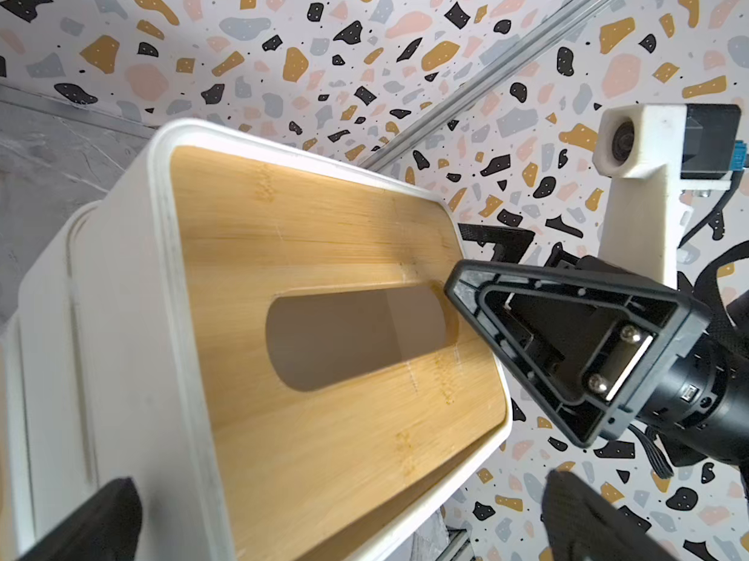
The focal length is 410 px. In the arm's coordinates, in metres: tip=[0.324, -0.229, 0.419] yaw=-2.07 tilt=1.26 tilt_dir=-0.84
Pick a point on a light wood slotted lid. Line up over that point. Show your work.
Light wood slotted lid: at (336, 239)
Spot straight below the gripper: (294, 506)
Error right in the picture ~ 0.007 m
Error up in the picture ~ 0.083 m
Picture right, in the arm's axes = (cos(yaw), sin(yaw)) = (cos(-2.07), sin(-2.07)) = (-0.479, -0.878)
Picture up, in the arm's axes = (-sin(yaw), cos(yaw)) = (0.878, -0.479)
Move = error right * picture right + error up * picture up = 0.007 * (-0.479, -0.878) + 0.083 * (0.878, -0.479) = (0.070, -0.046) m
Target = tip + move = (0.324, -0.229) + (0.070, -0.046) = (0.394, -0.275) m
Distance to move = sqrt(0.070**2 + (-0.046)**2) = 0.084 m
Lined up before the move (within 0.02 m)? 0.084 >= 0.02, so no
